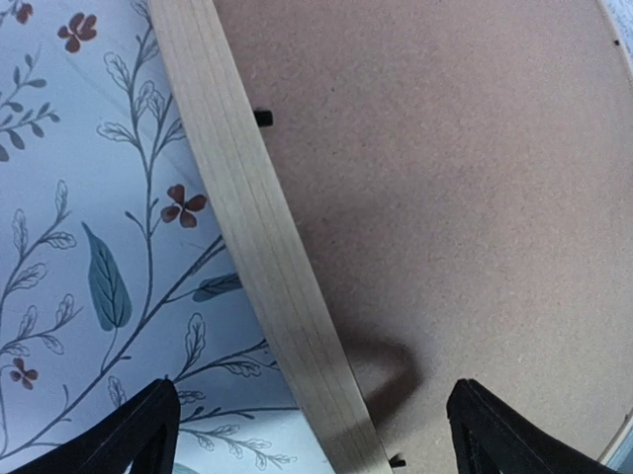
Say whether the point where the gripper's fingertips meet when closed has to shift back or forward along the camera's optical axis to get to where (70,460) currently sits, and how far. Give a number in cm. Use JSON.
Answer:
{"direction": "back", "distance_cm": 4.7}

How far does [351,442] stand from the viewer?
0.09 m

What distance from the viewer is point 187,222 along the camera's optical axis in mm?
101

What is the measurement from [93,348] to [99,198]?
49 millimetres

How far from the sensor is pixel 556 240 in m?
0.13

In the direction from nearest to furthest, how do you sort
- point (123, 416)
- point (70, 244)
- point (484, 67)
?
point (123, 416) < point (70, 244) < point (484, 67)

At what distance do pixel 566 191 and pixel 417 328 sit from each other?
10.4 cm

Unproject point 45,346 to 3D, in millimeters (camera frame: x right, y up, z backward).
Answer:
(-91, -39, -85)

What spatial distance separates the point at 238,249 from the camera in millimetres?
81

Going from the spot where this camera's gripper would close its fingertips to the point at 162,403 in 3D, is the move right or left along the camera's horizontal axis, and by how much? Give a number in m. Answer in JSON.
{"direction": "left", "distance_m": 0.044}

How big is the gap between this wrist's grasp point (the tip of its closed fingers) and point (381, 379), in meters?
0.03

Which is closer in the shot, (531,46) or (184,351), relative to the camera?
(184,351)

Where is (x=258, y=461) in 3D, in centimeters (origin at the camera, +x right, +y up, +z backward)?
(-2.1, -8.8, -10.7)

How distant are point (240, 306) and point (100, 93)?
0.09 m

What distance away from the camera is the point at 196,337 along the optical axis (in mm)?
102

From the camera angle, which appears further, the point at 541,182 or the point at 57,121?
the point at 541,182

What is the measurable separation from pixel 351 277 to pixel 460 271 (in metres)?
0.04

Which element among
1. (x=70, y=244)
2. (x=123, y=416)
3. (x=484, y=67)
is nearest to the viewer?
(x=123, y=416)

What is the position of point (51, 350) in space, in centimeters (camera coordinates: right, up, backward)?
(-8.9, -4.0, -8.6)

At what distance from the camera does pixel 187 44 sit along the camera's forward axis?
75 mm

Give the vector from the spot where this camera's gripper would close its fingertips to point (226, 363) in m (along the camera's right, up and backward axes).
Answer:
(-0.029, 0.008, -0.011)

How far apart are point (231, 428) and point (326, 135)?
0.11 meters

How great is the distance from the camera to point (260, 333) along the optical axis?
108 mm

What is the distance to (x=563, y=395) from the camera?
13.2 centimetres

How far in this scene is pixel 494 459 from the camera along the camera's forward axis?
0.210 feet
